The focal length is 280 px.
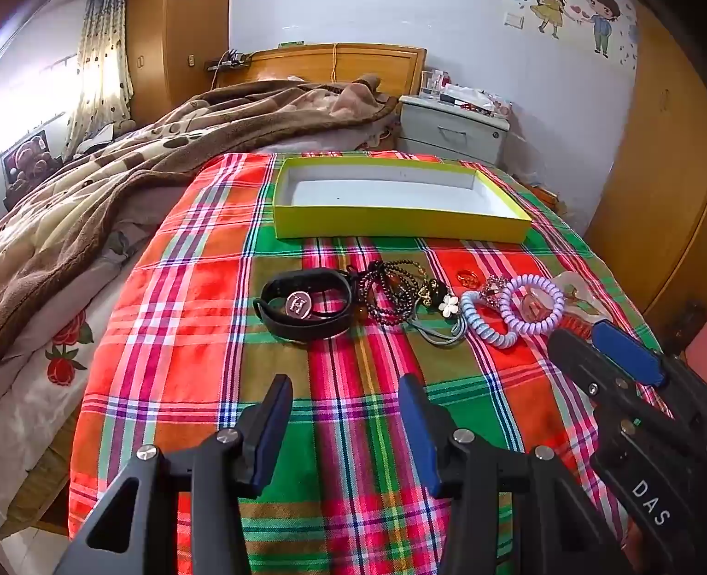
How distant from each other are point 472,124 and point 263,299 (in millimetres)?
967

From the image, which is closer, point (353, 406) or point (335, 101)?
point (353, 406)

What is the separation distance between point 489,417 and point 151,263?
30.0 cm

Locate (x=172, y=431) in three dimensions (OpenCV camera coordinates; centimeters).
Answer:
(-9.9, 7.8, 11.8)

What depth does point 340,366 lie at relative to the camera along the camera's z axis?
0.165 m

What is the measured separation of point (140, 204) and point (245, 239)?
316mm

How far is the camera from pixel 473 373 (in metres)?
0.164

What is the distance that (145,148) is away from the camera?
0.619 meters

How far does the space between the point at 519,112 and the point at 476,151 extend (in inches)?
20.96

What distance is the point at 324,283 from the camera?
0.201 metres

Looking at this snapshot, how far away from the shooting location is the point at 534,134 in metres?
1.016

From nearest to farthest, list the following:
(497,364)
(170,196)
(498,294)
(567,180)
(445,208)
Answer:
(497,364) < (498,294) < (445,208) < (170,196) < (567,180)

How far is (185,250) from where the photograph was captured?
23.4 centimetres

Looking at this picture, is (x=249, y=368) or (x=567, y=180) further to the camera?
(x=567, y=180)

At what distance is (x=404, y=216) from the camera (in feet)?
0.824

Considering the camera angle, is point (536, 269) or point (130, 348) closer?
point (130, 348)

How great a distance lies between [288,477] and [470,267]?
0.729ft

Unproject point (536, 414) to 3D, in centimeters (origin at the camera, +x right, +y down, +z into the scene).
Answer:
(11.8, 7.8, 14.0)

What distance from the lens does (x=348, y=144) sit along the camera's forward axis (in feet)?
2.445

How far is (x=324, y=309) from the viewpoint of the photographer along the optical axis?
0.197 meters

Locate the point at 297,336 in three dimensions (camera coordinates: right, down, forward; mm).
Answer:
(-34, 30, 169)

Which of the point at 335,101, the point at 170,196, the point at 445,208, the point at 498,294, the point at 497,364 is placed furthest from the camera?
the point at 335,101

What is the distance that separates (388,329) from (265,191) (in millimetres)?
243
